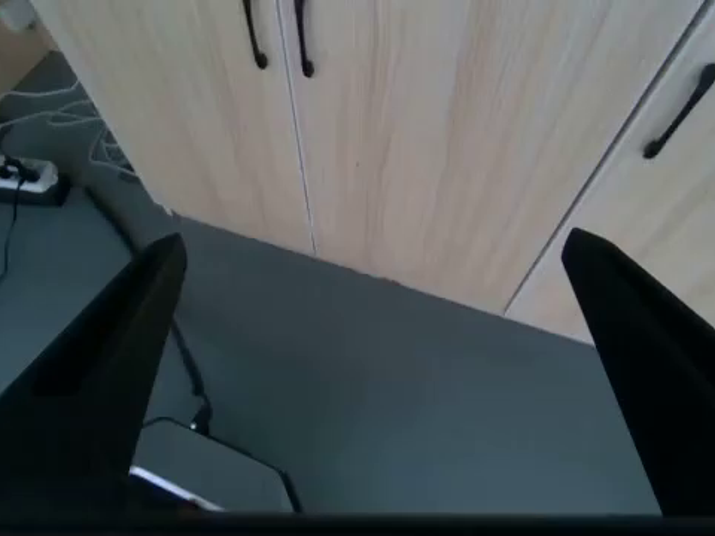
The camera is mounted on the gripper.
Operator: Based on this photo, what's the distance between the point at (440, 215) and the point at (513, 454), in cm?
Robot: 53.5 cm.
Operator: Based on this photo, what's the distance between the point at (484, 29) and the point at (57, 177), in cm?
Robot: 126.8 cm.
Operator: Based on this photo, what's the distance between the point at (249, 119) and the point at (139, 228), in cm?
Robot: 64.7 cm.
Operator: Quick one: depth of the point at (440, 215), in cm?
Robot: 86.7 cm.
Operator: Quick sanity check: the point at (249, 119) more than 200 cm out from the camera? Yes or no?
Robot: No.
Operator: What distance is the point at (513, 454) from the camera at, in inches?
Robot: 40.3 in.
